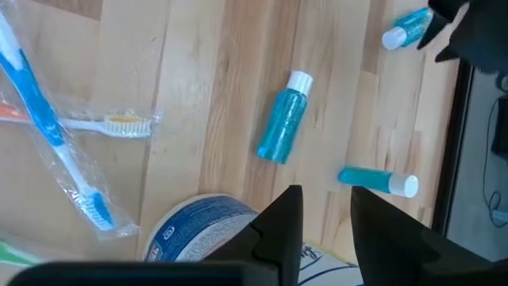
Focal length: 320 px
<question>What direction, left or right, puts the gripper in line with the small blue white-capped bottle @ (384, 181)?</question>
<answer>Right!</answer>
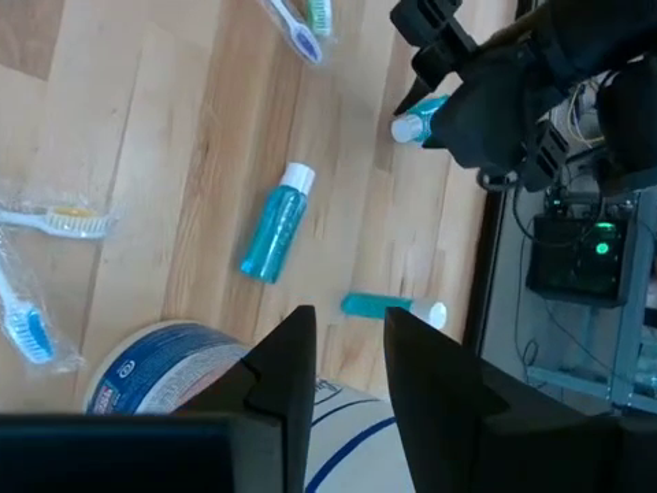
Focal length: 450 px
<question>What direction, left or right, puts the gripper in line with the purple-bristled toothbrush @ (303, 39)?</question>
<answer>Left!</answer>
